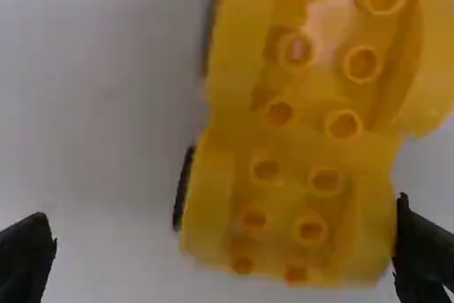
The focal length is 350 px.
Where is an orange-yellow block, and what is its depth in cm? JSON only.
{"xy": [340, 50], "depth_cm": 7.5}
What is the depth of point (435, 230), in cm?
7.8
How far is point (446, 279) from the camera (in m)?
0.071
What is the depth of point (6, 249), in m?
0.075
